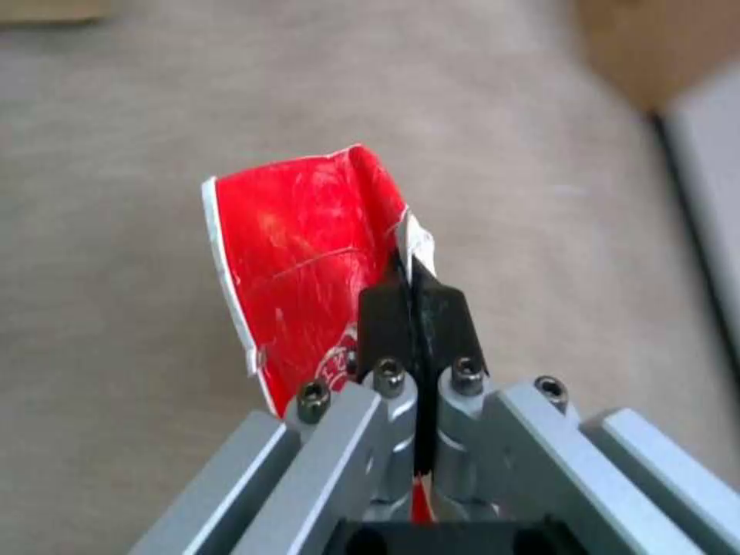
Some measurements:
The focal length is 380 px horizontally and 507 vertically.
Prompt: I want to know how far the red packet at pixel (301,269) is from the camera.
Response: 150 mm

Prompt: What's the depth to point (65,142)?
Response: 207 mm

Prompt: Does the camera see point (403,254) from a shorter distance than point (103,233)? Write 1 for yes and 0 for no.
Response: 1

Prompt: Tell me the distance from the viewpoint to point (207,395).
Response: 217 mm

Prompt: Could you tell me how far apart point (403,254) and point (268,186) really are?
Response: 62 mm

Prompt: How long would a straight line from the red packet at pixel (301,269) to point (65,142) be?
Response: 163 mm

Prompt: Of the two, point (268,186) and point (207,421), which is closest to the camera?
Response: point (268,186)

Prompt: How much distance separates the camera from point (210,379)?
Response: 220 mm

